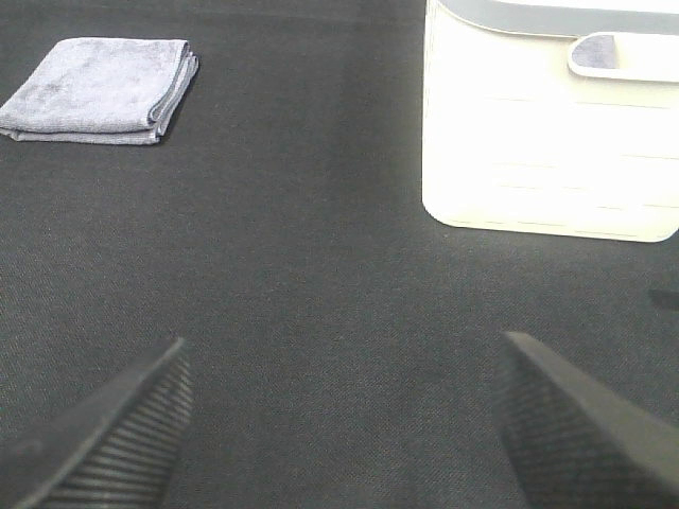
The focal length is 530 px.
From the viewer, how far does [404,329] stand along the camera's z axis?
399 millimetres

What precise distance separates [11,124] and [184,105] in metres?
0.163

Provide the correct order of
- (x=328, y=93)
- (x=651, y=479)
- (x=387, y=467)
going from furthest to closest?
1. (x=328, y=93)
2. (x=387, y=467)
3. (x=651, y=479)

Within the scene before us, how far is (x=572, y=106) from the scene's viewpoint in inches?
13.49

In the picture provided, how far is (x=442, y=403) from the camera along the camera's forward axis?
1.191 feet

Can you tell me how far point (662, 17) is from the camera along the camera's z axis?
29.3 cm

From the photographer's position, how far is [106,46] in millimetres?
596

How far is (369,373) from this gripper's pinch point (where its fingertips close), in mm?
265

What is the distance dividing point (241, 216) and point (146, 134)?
0.462 ft

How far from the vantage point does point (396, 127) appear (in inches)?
21.56

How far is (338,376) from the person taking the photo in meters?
0.374

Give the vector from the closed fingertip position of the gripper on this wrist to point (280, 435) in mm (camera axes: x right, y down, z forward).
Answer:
(-39, 99, 228)

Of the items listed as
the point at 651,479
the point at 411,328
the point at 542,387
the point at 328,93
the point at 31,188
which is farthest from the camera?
the point at 328,93

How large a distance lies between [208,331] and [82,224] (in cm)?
16.1

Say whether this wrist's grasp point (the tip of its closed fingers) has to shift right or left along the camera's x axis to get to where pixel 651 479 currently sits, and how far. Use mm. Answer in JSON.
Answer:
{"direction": "right", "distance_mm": 38}

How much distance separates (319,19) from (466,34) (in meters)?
0.397

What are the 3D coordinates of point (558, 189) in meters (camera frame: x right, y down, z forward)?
(0.166, -0.036, 0.404)

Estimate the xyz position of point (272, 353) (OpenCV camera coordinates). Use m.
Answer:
(-0.049, 0.085, 0.385)

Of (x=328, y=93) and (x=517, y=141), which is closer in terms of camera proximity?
(x=517, y=141)

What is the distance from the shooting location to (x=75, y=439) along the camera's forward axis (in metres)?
0.077

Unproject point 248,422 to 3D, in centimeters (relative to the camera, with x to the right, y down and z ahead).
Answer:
(-6.0, 12.3, 35.3)

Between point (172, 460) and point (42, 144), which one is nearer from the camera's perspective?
point (172, 460)

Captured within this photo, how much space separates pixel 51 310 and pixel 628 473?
1.382 feet

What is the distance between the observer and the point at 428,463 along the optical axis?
0.338 meters

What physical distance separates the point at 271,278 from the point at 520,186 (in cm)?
20.7

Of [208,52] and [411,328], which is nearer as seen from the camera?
[411,328]

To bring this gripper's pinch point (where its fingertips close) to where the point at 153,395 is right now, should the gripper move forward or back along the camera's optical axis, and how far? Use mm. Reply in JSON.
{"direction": "back", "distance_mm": 24}
